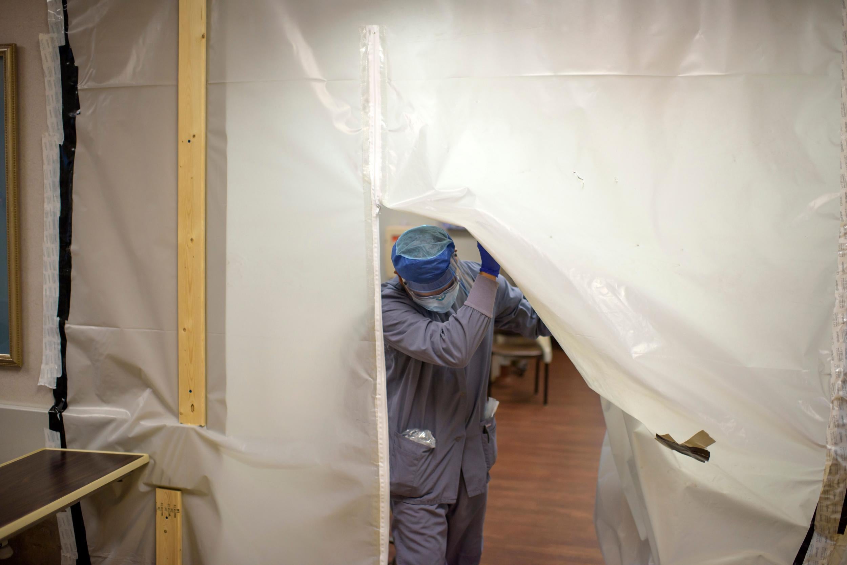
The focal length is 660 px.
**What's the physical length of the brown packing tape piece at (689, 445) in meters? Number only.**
0.15

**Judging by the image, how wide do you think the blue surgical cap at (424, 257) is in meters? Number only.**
0.23

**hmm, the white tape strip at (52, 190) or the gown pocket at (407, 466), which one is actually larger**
white tape strip

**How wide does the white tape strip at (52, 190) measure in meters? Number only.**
0.05

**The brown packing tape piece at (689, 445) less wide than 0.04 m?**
no

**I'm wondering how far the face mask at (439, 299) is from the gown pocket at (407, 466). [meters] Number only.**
0.57

